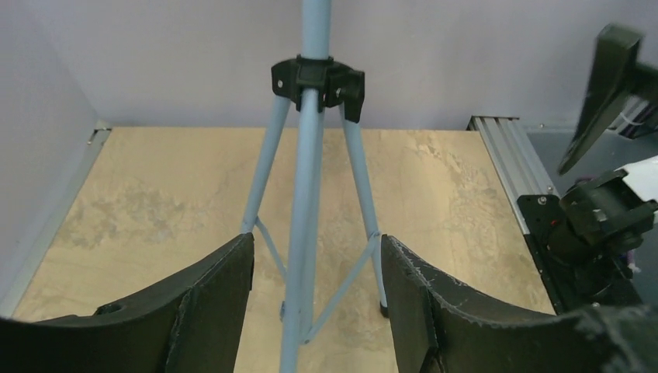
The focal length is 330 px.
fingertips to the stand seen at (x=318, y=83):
111 mm.
